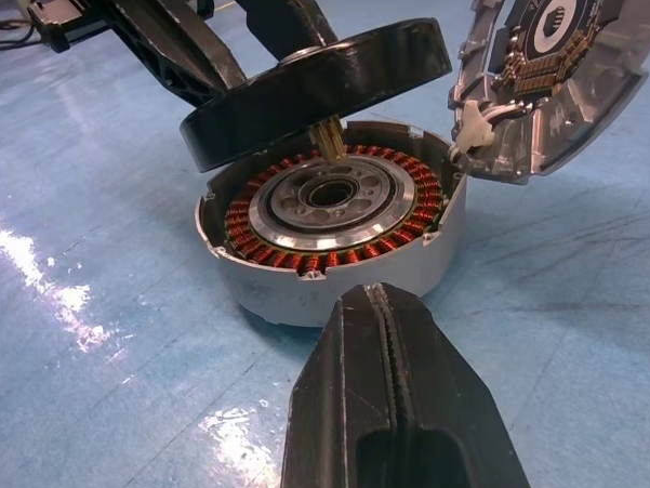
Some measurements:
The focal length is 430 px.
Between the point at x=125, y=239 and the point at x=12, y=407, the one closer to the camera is the point at x=12, y=407.
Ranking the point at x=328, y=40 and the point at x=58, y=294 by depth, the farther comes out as the point at x=58, y=294.
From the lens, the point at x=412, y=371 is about 6.6 cm away.
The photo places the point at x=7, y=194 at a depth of 29.5 cm.
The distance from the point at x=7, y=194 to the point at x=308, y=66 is 28.9 cm.
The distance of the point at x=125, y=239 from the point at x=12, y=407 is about 9.4 cm.
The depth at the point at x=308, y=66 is 10.7 cm.
